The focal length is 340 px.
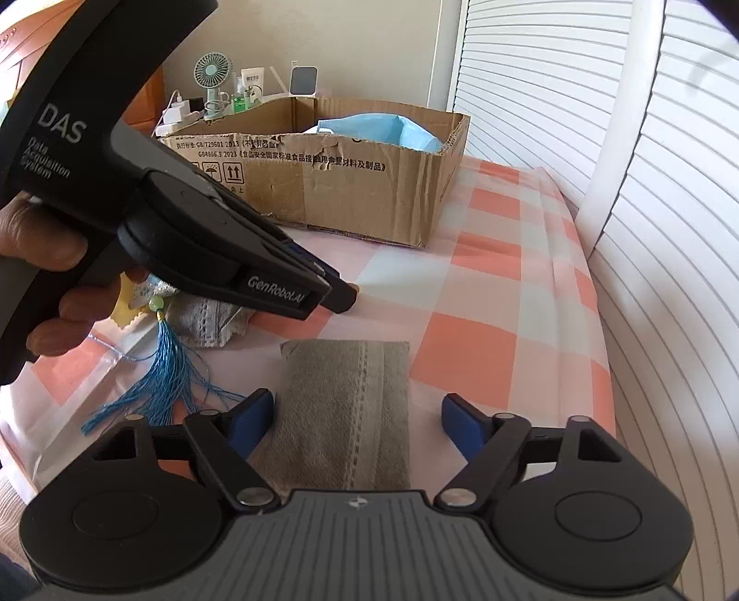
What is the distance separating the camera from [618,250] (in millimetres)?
285

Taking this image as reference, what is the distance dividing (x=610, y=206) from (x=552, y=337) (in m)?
0.222

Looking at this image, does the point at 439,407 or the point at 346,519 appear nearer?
the point at 346,519

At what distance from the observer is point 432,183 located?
0.213 meters

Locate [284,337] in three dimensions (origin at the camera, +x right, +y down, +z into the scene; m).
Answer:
(-0.042, 0.011, 0.193)

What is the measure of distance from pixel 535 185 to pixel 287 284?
420 millimetres

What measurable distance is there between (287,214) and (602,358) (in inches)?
10.26

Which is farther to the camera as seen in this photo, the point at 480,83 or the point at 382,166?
the point at 480,83

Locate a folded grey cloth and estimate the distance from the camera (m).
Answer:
(347, 407), 0.129 m

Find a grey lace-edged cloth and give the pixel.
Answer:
[208,319]

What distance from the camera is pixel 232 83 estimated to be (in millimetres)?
794

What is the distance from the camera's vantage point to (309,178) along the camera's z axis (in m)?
0.239

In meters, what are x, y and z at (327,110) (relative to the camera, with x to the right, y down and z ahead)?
(-0.044, -0.293, 0.421)

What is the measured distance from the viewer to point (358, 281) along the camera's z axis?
232mm

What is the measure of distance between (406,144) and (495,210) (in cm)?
11.2

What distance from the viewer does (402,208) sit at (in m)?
0.231

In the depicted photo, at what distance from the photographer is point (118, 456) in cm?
6.7

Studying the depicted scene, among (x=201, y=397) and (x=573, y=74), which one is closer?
(x=201, y=397)

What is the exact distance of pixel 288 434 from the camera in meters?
0.125
